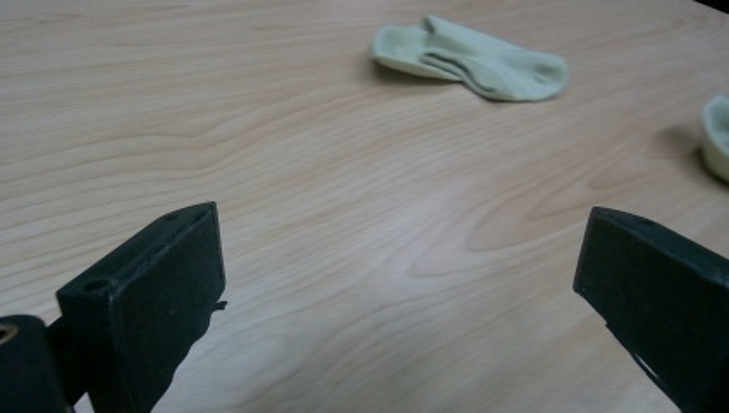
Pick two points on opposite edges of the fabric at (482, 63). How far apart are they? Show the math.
Real size ≈ 13.2 cm
Opposite edges: (378, 31), (562, 88)
Apparent size = sqrt((562 - 378)^2 + (88 - 31)^2) = 193 px
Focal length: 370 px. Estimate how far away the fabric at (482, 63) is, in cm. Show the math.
Depth = focal length * real size / apparent size = 370 * 13.2 / 193 = 25.3 cm
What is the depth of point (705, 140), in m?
0.206
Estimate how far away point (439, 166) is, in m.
0.194
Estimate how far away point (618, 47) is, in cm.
33.3
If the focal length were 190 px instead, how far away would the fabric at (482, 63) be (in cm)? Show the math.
Depth = focal length * real size / apparent size = 190 * 13.2 / 193 = 13.0 cm
